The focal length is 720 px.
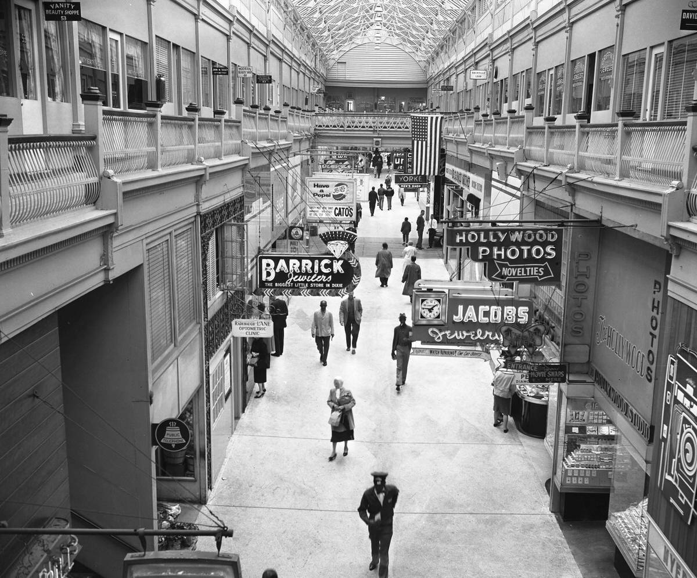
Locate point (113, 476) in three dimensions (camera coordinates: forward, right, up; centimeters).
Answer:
(941, -305, -244)

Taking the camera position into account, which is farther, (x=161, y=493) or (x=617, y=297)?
(x=161, y=493)

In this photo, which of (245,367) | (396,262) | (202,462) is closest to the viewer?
(202,462)

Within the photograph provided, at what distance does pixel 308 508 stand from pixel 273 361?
7.78m

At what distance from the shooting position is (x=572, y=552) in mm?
11070

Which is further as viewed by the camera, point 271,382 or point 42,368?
point 271,382

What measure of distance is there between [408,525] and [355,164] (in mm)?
46917

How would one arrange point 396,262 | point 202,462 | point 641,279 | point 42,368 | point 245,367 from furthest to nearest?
point 396,262
point 245,367
point 202,462
point 641,279
point 42,368

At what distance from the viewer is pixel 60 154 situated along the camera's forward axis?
6582 mm

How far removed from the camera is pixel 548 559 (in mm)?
10812

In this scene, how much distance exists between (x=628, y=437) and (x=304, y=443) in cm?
690

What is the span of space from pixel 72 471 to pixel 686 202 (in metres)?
7.98

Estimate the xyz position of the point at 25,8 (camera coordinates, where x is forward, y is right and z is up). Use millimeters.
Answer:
(8562, -3824, 3323)

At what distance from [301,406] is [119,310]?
7.99 m

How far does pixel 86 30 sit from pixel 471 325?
733 cm

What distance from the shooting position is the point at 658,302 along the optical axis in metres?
8.64

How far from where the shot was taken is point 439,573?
1040 cm

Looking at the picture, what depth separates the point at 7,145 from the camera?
212 inches

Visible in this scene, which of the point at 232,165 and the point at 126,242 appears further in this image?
the point at 232,165

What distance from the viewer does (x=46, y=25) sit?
9.05 meters

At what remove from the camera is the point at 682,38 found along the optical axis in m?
10.5

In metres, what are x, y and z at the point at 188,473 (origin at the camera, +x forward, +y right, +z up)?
(12.33, -2.73, -3.14)

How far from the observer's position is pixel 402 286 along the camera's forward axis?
28391 millimetres
